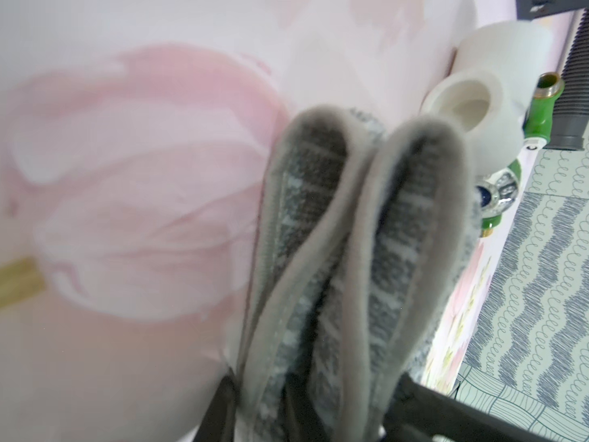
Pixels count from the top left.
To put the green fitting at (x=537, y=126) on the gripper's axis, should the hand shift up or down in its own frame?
up
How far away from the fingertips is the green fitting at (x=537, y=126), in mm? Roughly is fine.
roughly 435 mm
